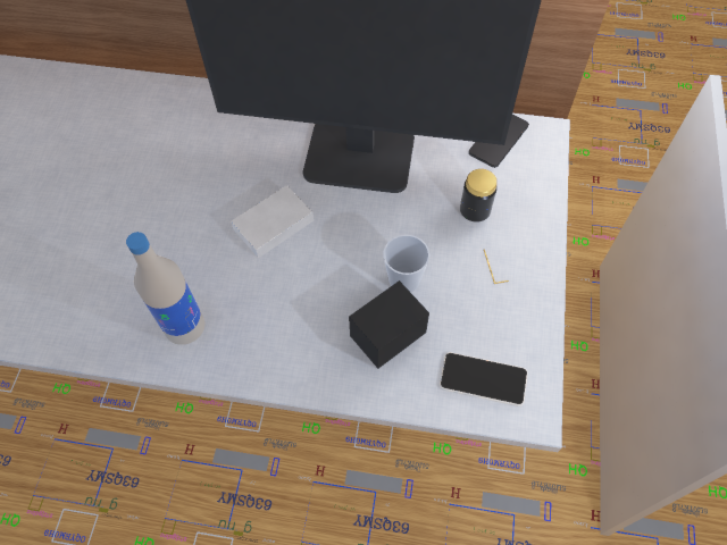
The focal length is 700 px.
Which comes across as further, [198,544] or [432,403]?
[198,544]

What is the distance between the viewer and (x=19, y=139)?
1.51 metres

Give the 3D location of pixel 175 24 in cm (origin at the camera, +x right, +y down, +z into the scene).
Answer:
(-42.2, -55.7, 156.0)

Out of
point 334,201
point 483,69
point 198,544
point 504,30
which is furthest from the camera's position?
point 198,544

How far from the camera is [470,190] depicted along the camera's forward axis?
131.6cm

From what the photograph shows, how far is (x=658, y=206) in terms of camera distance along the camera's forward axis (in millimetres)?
1579

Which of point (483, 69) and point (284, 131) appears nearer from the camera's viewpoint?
point (483, 69)

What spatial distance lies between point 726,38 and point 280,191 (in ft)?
6.40

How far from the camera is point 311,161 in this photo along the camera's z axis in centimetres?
146.2

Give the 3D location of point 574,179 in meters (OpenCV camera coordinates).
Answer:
(0.664, -0.292, 2.192)

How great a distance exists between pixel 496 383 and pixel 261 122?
0.76 metres

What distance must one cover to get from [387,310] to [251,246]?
0.32 meters

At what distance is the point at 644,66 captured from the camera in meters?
2.43

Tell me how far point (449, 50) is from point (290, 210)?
0.43 meters

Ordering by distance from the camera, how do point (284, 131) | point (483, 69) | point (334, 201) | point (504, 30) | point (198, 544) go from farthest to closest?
point (198, 544)
point (284, 131)
point (334, 201)
point (483, 69)
point (504, 30)

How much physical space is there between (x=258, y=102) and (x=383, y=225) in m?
0.35

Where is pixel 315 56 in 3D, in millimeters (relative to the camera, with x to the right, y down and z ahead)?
(-86, -387, 1243)

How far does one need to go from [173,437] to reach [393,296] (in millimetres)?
890

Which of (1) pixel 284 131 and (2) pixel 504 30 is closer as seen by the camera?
(2) pixel 504 30

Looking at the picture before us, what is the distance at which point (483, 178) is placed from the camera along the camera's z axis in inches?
52.03

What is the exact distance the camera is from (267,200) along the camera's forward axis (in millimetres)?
1388

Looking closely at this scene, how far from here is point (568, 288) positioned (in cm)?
200.4

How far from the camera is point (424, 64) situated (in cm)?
121.9
